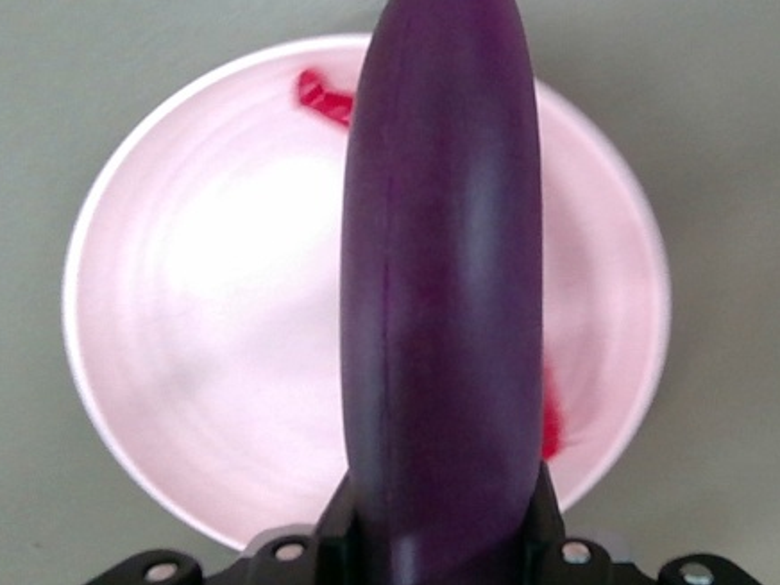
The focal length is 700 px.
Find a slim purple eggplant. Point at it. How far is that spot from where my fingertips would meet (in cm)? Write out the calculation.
Where the fingertips would meet: at (448, 497), depth ~ 16.4 cm
Slim purple eggplant: at (440, 272), depth ~ 10.5 cm
Ahead = object depth - fingertip depth = 10.5 - 16.4 = -5.9 cm
Right of the fingertips ~ 0.3 cm
Down from the fingertips ~ -5.7 cm
Total distance = sqrt(ahead**2 + right**2 + down**2) = sqrt((-5.9)**2 + 0.3**2 + (-5.7)**2) = 8.2 cm
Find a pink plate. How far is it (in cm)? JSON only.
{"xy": [203, 297], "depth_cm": 24.0}
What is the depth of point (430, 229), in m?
0.105
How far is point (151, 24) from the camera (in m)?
0.218
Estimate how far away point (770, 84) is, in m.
0.243
